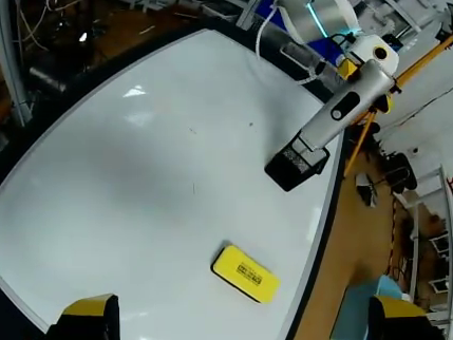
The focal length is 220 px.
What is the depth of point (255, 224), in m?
0.404
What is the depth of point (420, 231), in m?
2.362
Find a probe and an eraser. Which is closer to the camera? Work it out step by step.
Probe: at (348, 102), depth ~ 26.6 cm
Eraser: at (245, 274), depth ~ 33.8 cm
Comparison: 26.6 < 33.8
Answer: probe
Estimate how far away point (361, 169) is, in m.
2.066
